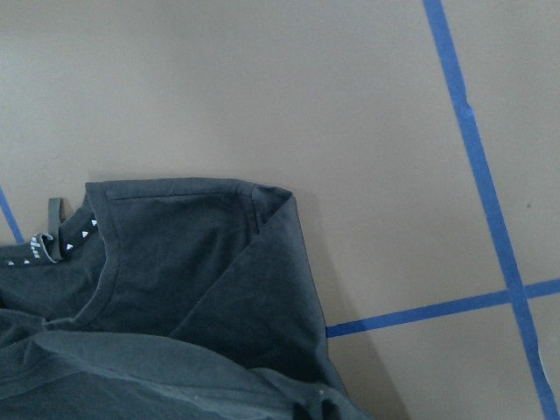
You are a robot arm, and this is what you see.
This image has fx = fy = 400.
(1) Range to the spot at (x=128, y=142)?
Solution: 327mm
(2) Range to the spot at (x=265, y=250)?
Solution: 300mm
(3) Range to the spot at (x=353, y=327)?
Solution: 307mm
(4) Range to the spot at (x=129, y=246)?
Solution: 345mm
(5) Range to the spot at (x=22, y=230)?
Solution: 378mm
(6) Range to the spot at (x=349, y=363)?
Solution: 314mm
